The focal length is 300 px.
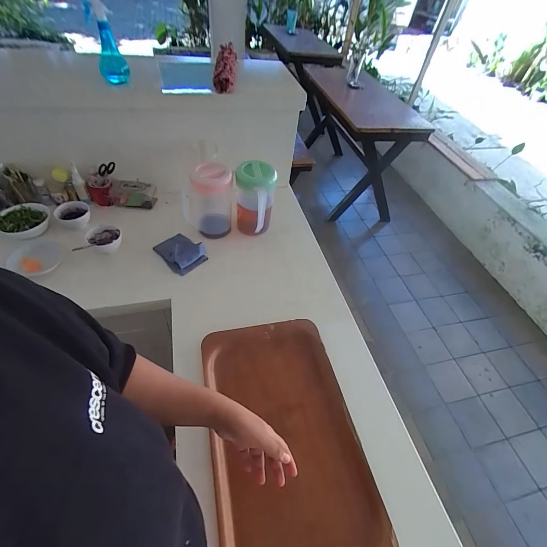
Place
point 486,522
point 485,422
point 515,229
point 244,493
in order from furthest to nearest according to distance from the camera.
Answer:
1. point 515,229
2. point 485,422
3. point 486,522
4. point 244,493

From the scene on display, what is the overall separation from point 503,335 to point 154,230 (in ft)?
7.388

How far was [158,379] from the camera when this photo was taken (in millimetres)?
451

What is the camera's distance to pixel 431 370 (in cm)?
171.0

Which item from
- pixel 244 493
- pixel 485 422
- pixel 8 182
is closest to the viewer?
pixel 244 493

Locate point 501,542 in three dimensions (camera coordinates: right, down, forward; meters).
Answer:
(0.940, 1.108, 1.236)

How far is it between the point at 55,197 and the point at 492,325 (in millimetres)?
2547

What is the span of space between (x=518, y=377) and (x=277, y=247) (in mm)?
1758

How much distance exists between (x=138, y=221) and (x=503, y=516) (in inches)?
75.94

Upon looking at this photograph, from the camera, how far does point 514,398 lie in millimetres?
1681

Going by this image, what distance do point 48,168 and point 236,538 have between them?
1.188 metres

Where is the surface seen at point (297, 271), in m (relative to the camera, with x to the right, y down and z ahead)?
(0.078, -0.006, 0.967)

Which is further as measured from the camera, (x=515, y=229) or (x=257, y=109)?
(x=515, y=229)

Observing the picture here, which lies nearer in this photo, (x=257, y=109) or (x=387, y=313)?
(x=257, y=109)

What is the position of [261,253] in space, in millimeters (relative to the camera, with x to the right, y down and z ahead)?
(-40, -68, 1021)

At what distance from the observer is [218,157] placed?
1082 mm

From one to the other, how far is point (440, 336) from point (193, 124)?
1.846m

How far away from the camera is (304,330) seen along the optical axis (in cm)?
80.5

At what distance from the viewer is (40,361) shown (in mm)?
225

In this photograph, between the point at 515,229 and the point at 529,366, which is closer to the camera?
the point at 529,366

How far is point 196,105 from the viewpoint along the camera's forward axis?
933 millimetres

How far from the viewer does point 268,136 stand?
1099mm

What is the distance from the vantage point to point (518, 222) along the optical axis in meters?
2.202
